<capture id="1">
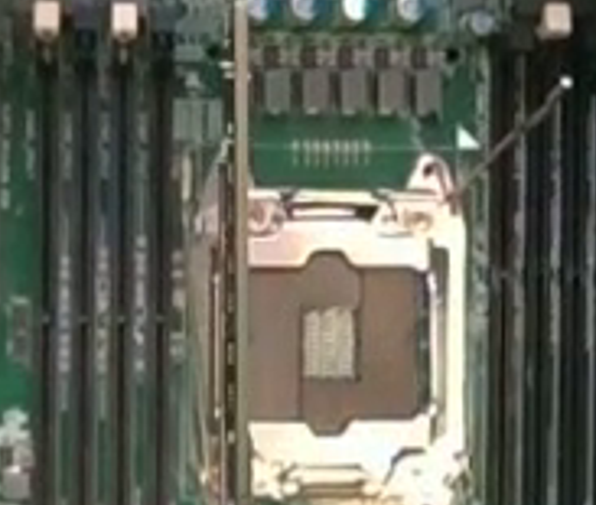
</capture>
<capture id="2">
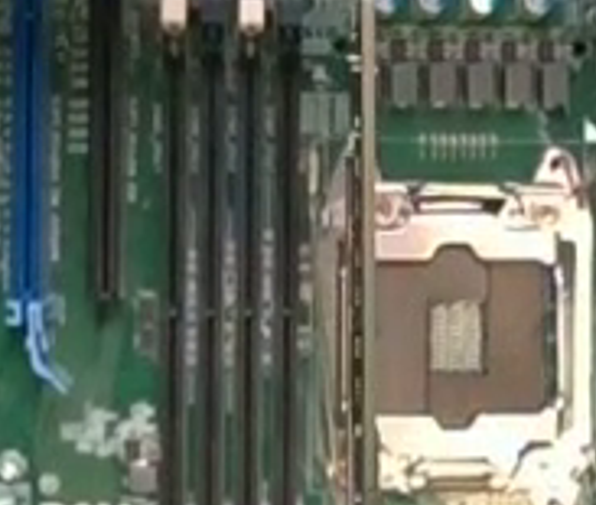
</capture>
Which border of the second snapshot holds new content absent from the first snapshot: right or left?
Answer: left
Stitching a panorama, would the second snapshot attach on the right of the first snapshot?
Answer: no
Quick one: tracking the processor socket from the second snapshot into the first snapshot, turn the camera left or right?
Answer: left
